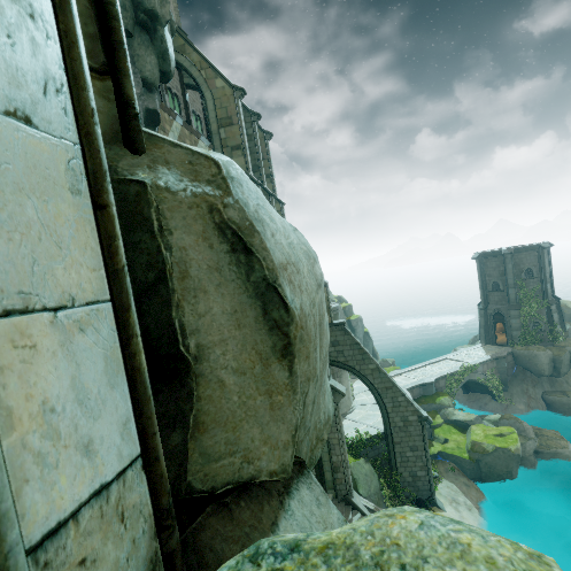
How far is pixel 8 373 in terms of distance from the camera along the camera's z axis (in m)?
0.77

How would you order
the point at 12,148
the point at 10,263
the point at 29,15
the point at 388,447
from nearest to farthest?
the point at 10,263 < the point at 12,148 < the point at 29,15 < the point at 388,447

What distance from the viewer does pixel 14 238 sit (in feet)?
2.77

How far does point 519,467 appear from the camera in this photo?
25.0m

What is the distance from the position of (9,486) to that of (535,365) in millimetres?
40866

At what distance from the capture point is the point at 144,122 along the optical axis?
20.4 meters

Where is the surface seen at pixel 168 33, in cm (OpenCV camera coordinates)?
(-629, -1348, 2049)

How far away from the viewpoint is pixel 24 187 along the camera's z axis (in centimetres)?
90

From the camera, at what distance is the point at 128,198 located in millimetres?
1742

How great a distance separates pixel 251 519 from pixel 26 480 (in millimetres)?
1060

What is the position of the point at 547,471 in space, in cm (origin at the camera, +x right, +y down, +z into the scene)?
(1859, 1325, 2526)

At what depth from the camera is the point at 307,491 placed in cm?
193

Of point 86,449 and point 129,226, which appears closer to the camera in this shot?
point 86,449

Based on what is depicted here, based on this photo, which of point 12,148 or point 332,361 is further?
point 332,361

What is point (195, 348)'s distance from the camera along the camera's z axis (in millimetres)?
1617

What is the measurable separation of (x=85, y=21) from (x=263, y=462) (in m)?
2.29

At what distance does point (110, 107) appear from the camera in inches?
74.4

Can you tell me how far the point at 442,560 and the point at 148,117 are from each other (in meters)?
23.0

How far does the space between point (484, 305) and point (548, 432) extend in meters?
14.4

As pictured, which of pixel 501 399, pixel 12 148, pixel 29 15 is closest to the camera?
pixel 12 148

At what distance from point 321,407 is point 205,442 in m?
1.29

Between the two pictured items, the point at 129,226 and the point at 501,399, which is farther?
the point at 501,399

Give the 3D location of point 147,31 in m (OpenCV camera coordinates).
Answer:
(-7.05, -12.94, 19.53)
